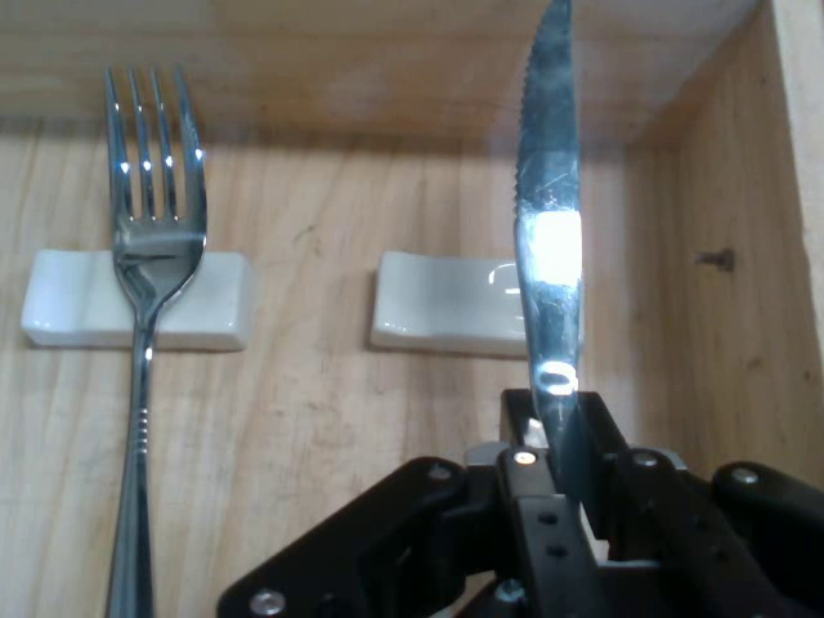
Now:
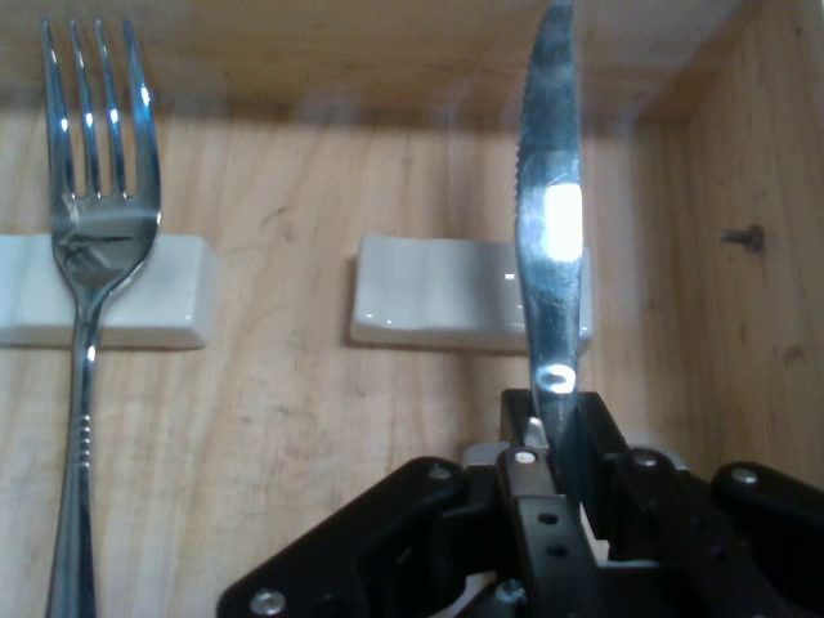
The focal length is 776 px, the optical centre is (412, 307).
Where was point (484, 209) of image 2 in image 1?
[491, 228]
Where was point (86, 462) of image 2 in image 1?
[144, 449]
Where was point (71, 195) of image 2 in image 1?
[129, 217]
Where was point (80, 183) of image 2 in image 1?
[137, 207]
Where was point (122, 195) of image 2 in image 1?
[174, 217]
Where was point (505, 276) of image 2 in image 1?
[507, 290]
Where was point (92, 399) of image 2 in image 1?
[148, 395]
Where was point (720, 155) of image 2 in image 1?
[702, 181]
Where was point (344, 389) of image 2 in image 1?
[365, 388]
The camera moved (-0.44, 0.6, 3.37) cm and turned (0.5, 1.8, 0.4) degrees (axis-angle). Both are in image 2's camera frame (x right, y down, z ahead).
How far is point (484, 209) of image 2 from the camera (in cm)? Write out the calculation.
Match in image 1: (491, 228)
Lens distortion: small
Without the rotation = (491, 228) rotated by (-0.5, -1.8, -0.4) degrees = (466, 235)
Parallax in y = 235 − 209 = 26 px
Pixels from centre = 235 − 307 = -72 px
Depth = (focal length × move down − pixels from centre × move ahead) ÷ parallax = (776 × 0.6 − (-72) × 3.37) ÷ 26 = (465.6 − (-242.64)) ÷ 26 = 708.24 ÷ 26 = 27.2 cm
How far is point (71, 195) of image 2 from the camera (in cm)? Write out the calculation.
Match in image 1: (129, 217)
Lens distortion: small
Without the rotation = (129, 217) rotated by (-0.5, -1.8, -0.4) degrees = (101, 225)
Parallax in x = 101 − 71 = 30 px
Pixels from centre = 101 − 412 = -311 px
Depth = (focal length × move right − pixels from centre × move ahead) ÷ parallax = (776 × (-0.44) − (-311) × 3.37) ÷ 30 = (-341.44 − (-1048.07)) ÷ 30 = 706.63 ÷ 30 = 23.6 cm
